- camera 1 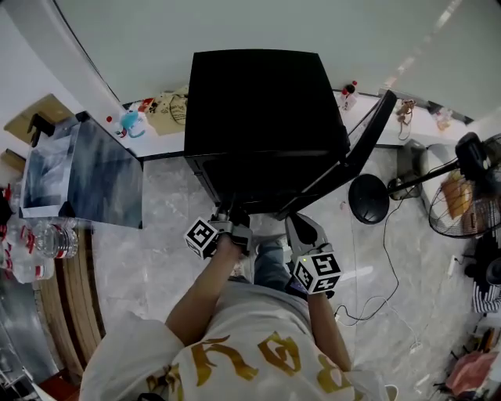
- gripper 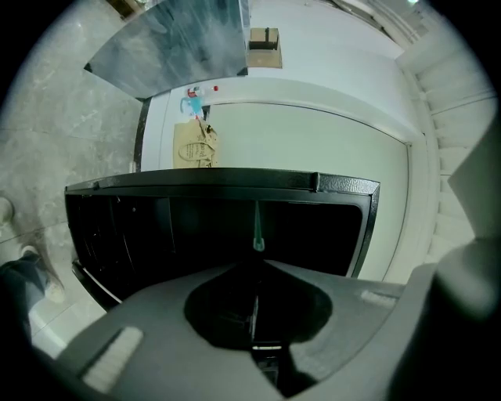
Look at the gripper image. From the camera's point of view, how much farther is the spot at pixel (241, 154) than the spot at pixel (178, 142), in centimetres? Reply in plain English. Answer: The additional distance from the camera to the spot at pixel (241, 154), beyond the spot at pixel (178, 142), is 17.7 cm.
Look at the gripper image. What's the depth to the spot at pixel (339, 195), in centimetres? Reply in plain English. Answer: The depth of the spot at pixel (339, 195) is 11.7 cm.
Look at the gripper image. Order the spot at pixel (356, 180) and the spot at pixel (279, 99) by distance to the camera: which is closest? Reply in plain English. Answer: When the spot at pixel (356, 180) and the spot at pixel (279, 99) are compared by distance to the camera, the closer is the spot at pixel (356, 180).
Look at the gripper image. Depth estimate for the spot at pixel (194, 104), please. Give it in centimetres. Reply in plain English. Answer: The image puts the spot at pixel (194, 104) at a depth of 60.2 cm.
